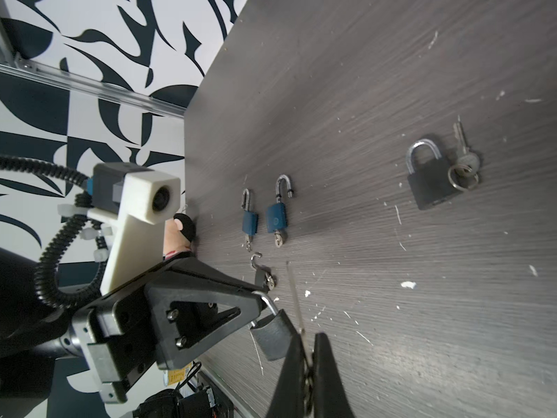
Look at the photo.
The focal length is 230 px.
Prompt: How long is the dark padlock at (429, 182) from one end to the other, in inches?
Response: 2.1 in

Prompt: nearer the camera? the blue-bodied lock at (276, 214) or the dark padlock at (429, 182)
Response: the dark padlock

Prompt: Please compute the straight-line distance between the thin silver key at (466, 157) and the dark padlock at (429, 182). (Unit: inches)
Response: 1.1 in

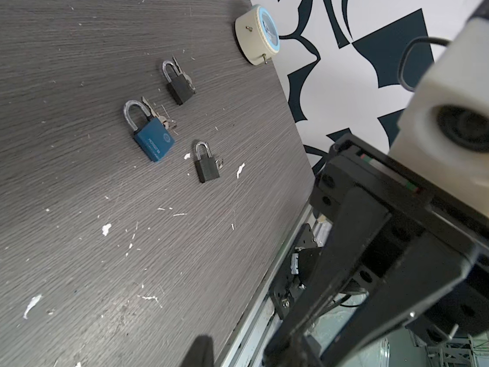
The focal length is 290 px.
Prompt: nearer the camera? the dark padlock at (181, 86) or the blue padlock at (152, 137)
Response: the blue padlock

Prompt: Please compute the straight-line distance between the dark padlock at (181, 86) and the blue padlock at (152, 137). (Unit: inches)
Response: 3.7 in

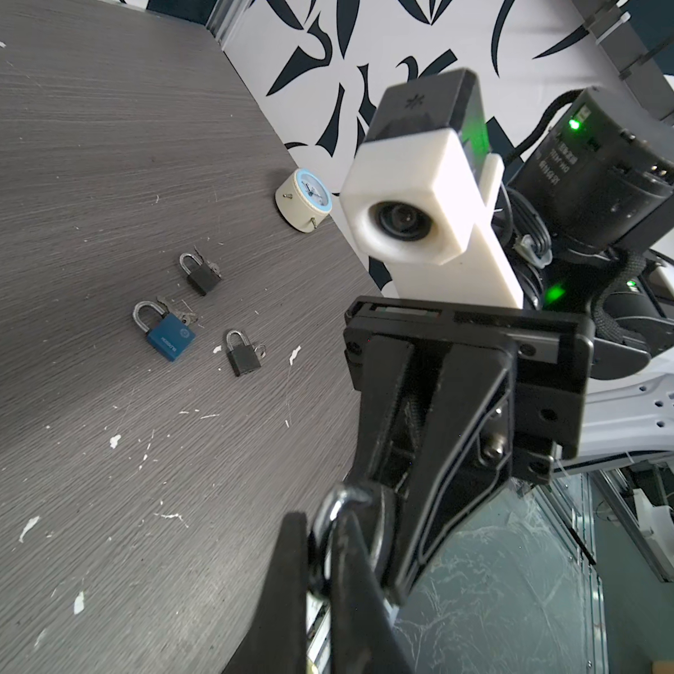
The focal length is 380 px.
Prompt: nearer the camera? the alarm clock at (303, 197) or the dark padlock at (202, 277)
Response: the dark padlock

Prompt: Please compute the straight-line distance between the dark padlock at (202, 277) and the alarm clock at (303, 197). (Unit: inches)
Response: 8.6 in

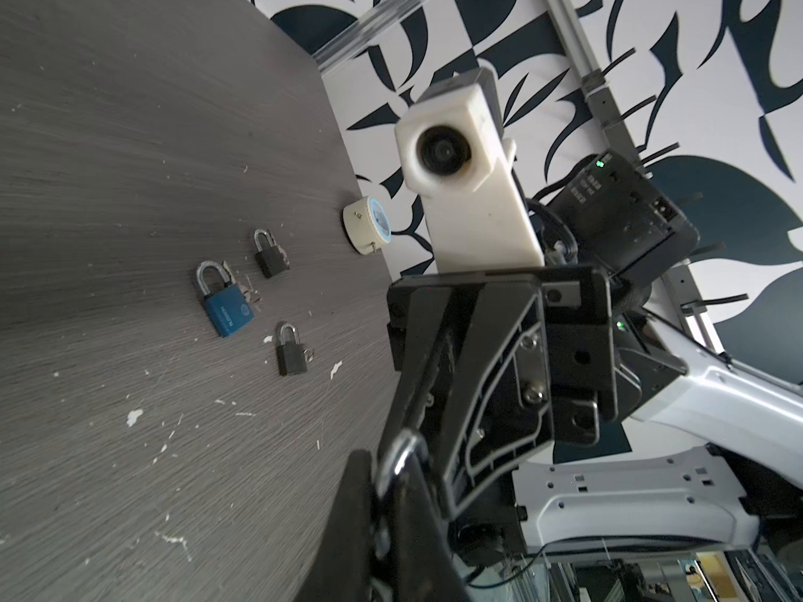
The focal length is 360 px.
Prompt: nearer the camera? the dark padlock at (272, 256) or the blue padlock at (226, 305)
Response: the blue padlock

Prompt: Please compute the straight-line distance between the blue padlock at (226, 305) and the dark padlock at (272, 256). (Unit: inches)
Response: 3.6 in

